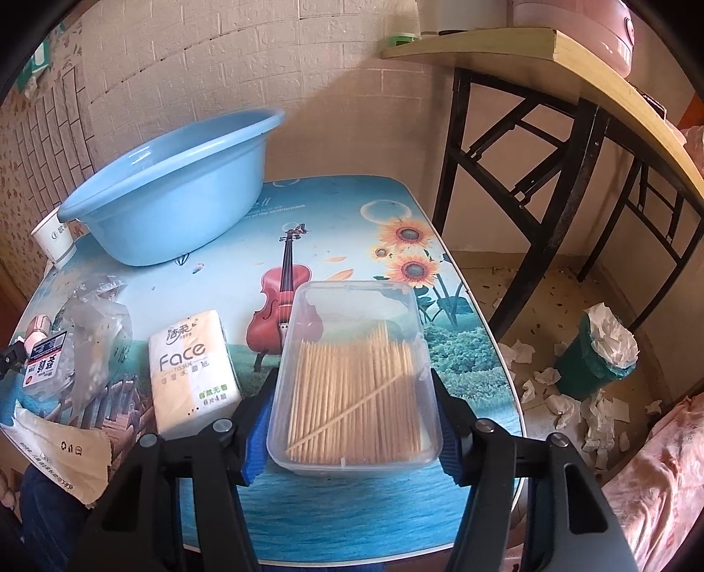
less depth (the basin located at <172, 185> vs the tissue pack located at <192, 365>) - The tissue pack
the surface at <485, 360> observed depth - 139 millimetres
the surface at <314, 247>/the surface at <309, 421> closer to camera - The surface at <309, 421>
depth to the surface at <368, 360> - 114 millimetres
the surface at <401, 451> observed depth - 82 millimetres
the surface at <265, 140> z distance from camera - 199 millimetres
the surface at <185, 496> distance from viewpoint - 85 millimetres
